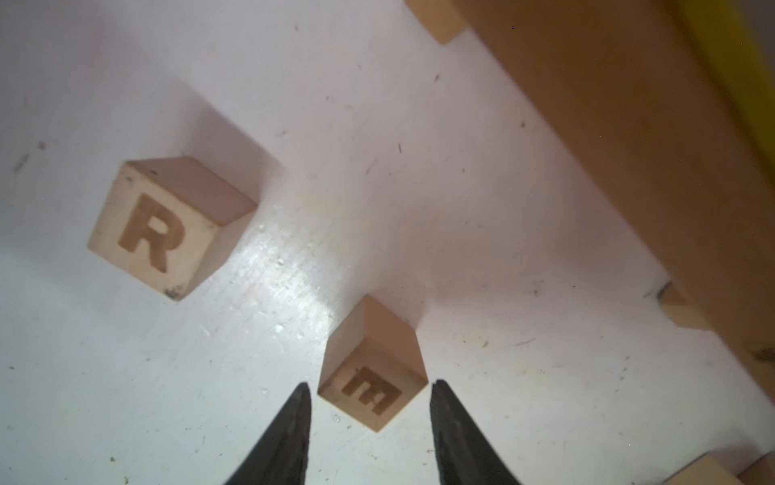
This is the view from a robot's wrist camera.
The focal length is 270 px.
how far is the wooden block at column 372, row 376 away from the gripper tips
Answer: I'd put it at 0.007 meters.
